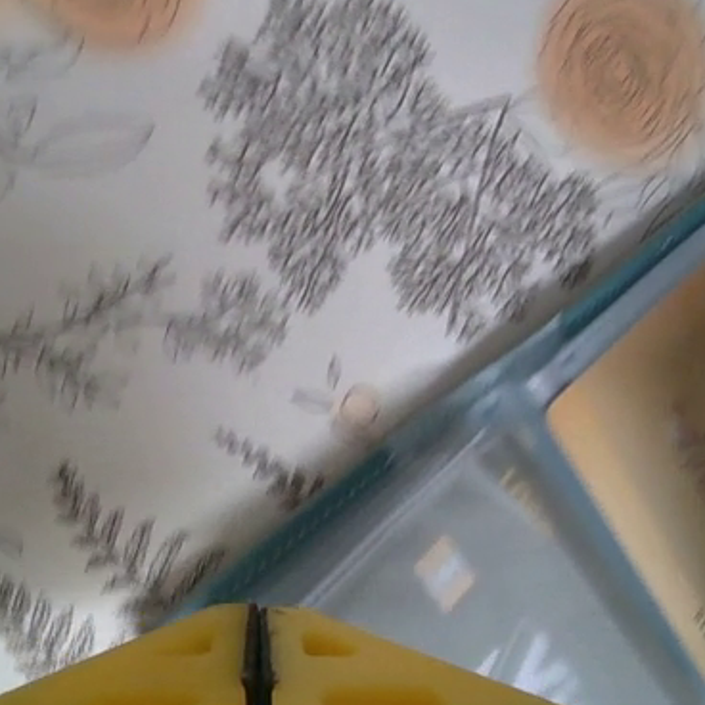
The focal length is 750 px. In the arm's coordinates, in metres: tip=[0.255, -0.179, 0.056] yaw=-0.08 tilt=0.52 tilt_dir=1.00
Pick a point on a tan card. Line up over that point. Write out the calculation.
Tan card: at (690, 399)
Where the gripper would land: (194, 556)
Error right in the image ≈ 0.098 m
Error up in the image ≈ 0.026 m
Image right, in the arm's axes = (cos(yaw), sin(yaw)) = (cos(-0.08), sin(-0.08)) = (0.997, -0.080)
Image up, in the arm's axes = (-sin(yaw), cos(yaw)) = (0.080, 0.997)
Move = error right * image right + error up * image up = 0.098 * (0.997, -0.080) + 0.026 * (0.080, 0.997) = (0.100, 0.018) m
Target = tip + move = (0.255, -0.179) + (0.100, 0.018) = (0.355, -0.161) m
Distance to move = sqrt(0.100^2 + 0.018^2) = 0.102 m
Lined up already (within 0.02 m)? 0.102 >= 0.02, so no
